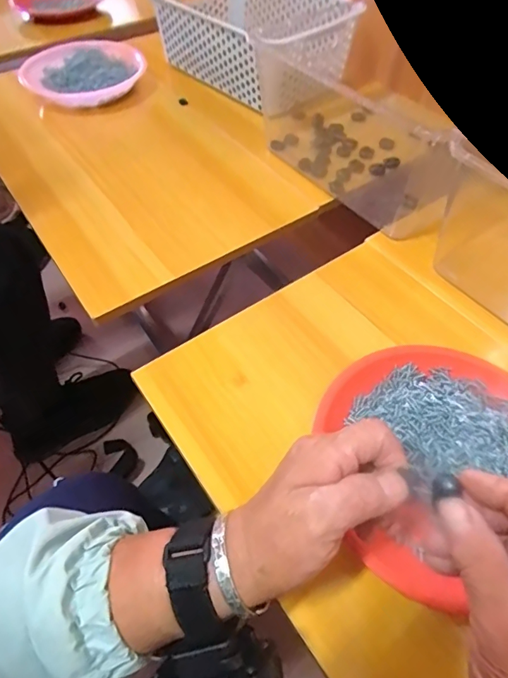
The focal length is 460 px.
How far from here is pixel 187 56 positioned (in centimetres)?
69.8

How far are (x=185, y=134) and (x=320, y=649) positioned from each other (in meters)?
0.693

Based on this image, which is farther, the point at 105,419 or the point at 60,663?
the point at 105,419

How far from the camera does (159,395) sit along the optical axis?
1.352ft

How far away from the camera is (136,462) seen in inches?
34.55

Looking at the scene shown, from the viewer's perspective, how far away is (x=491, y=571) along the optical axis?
21.2 cm

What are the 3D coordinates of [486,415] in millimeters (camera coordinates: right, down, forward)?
(186, 60, 370)

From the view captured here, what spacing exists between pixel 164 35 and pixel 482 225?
1.887ft

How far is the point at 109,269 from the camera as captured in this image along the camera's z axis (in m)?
0.724

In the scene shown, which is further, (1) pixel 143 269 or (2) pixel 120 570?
(1) pixel 143 269

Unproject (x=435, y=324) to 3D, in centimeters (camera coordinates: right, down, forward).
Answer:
(18.5, -1.5, 46.7)

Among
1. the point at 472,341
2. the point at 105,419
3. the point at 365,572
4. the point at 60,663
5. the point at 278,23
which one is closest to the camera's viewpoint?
the point at 60,663

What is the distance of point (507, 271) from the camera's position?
19.38 inches

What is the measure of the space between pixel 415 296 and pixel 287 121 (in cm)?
34.7

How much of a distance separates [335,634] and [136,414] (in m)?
0.698

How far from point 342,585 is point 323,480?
124 millimetres

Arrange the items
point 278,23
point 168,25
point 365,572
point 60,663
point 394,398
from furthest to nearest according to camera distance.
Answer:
1. point 278,23
2. point 168,25
3. point 394,398
4. point 365,572
5. point 60,663

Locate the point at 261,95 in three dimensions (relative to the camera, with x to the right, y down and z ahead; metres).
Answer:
(0.010, -0.346, 0.630)

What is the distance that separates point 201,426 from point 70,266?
0.391 metres

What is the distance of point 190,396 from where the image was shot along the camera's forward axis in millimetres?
413

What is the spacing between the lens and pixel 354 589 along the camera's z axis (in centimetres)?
32.0

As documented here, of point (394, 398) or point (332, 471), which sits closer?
point (332, 471)

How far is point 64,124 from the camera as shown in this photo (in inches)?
26.27
